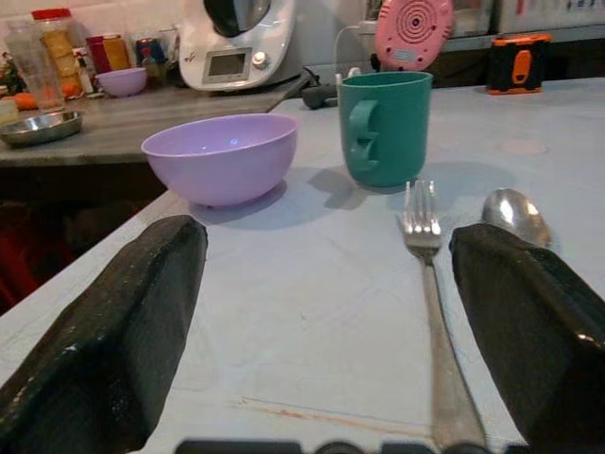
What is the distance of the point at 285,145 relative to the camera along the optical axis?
313 millimetres

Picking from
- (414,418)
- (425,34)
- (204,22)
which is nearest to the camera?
(414,418)

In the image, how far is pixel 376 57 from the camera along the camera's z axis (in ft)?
2.421

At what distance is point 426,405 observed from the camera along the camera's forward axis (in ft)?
0.507

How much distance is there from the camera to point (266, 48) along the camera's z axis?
0.841m

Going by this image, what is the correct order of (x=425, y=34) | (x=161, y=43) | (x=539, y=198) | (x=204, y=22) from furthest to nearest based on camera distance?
(x=161, y=43) > (x=204, y=22) > (x=425, y=34) > (x=539, y=198)

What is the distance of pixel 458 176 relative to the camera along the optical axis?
35.0 centimetres

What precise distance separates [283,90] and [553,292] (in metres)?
0.857

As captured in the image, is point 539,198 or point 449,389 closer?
point 449,389

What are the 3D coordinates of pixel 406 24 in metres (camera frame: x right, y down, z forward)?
(0.182, -0.340, 0.656)

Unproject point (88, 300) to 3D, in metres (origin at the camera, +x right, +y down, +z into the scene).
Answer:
(-0.036, 0.013, 0.063)

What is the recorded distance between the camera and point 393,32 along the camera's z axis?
0.665 metres

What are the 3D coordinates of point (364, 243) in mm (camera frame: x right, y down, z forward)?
(44, 16, 267)

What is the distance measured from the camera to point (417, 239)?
25.5 centimetres

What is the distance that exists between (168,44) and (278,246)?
1.055m

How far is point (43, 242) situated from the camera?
100.9 cm

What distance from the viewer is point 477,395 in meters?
0.154

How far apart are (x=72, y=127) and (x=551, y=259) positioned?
80.5 centimetres

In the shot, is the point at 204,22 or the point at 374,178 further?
the point at 204,22

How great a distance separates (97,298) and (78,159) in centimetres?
61.8

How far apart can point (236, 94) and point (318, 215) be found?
660 mm

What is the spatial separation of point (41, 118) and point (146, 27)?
537 millimetres

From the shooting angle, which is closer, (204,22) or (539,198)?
(539,198)
